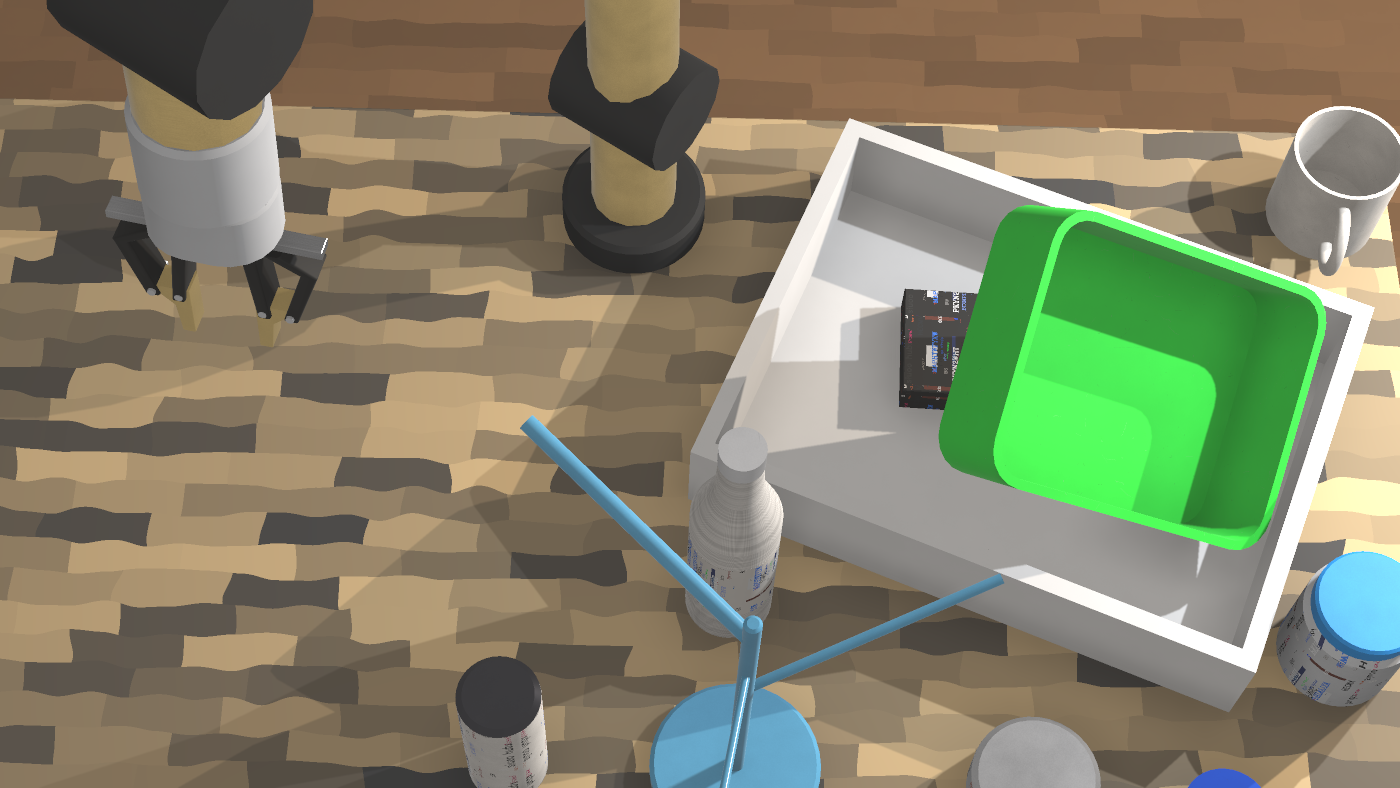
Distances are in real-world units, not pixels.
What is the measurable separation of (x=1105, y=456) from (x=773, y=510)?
0.880 ft

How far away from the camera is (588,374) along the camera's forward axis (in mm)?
1644

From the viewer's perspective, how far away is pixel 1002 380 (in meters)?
1.447

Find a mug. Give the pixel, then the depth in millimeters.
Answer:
[1342,166], 1728 millimeters

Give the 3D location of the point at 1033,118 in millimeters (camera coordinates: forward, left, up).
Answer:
(2805, -414, 342)

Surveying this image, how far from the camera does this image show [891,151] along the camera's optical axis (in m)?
1.657

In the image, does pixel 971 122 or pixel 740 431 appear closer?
pixel 740 431

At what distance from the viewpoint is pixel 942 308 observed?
164.4 centimetres

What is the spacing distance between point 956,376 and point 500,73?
143.8cm

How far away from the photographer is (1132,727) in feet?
5.016

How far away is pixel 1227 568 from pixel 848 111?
132.2cm

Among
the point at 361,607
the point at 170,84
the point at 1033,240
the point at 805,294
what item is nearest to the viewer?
the point at 170,84

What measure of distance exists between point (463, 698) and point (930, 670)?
0.342 m

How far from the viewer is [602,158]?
1.602 m

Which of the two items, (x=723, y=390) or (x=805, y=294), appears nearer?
(x=723, y=390)

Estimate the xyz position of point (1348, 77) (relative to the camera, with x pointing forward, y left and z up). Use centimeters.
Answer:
(284.8, -81.8, 39.9)

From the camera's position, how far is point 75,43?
2.819 m

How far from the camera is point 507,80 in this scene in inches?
110.66

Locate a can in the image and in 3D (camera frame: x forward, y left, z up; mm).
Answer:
[502,724], at (1377, 120, -202)
